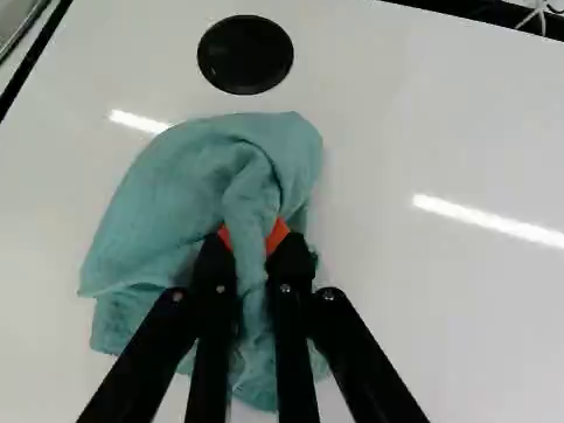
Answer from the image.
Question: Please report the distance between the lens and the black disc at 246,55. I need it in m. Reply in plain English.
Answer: The depth of the black disc at 246,55 is 0.258 metres.

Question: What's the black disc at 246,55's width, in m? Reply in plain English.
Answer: For the black disc at 246,55, the width is 0.090 metres.

